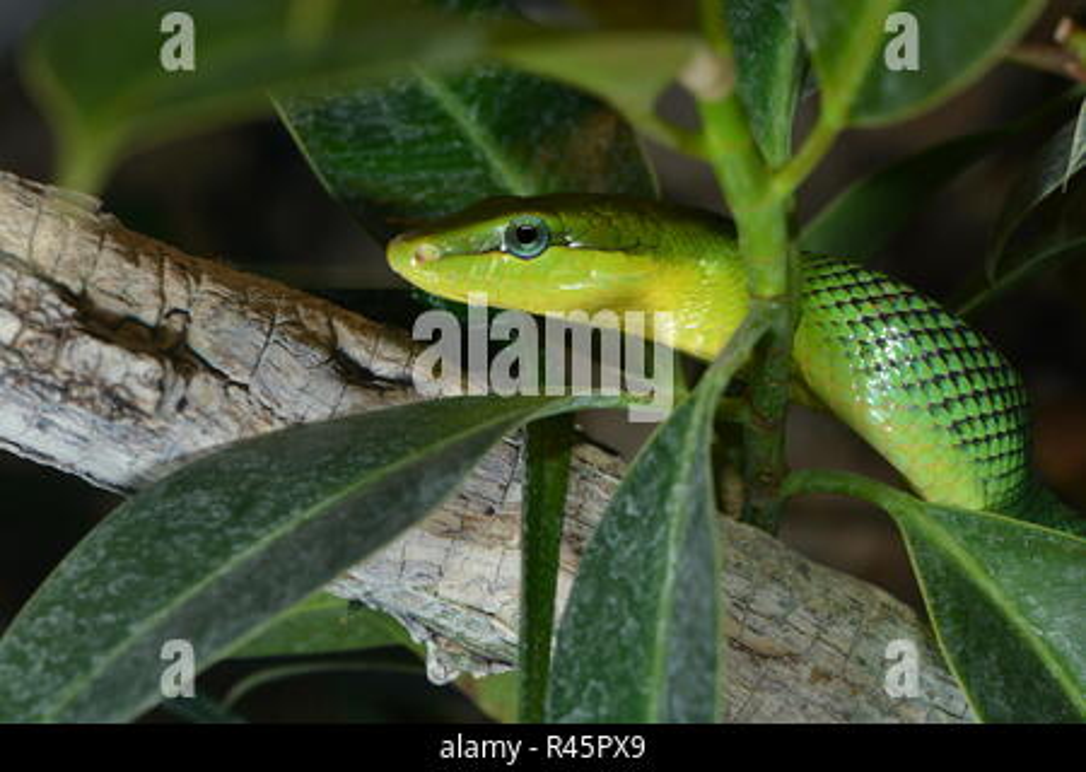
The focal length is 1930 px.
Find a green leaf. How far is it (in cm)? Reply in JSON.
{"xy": [650, 577], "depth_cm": 39.0}
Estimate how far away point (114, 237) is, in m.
0.452
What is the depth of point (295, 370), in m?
0.454
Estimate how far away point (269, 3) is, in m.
0.323
